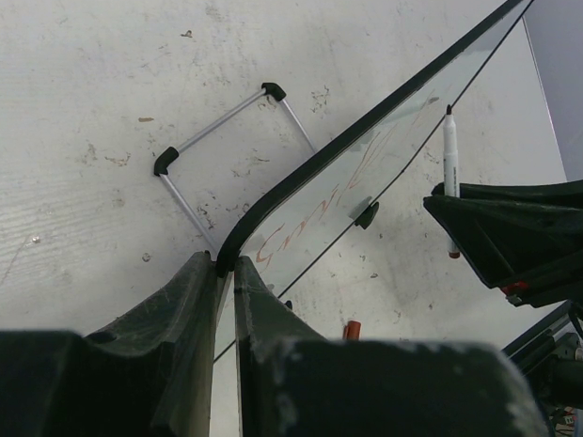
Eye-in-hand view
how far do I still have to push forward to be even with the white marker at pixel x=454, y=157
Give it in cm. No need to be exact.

14 cm

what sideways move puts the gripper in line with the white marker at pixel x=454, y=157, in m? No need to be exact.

0.16 m to the right

